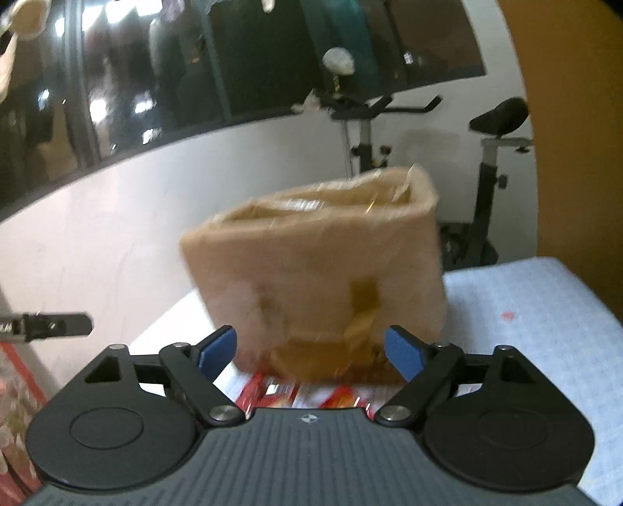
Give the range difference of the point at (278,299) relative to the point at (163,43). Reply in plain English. Around -72.3 cm, I think.
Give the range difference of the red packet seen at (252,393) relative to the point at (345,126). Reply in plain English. Around -125.7 cm, I think.
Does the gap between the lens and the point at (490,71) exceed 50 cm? yes
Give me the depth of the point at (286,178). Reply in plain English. Looks like 142.8 cm.
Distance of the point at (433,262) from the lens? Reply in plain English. The point at (433,262) sits about 23.5 cm away.
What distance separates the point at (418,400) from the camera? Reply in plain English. 6.1 cm.
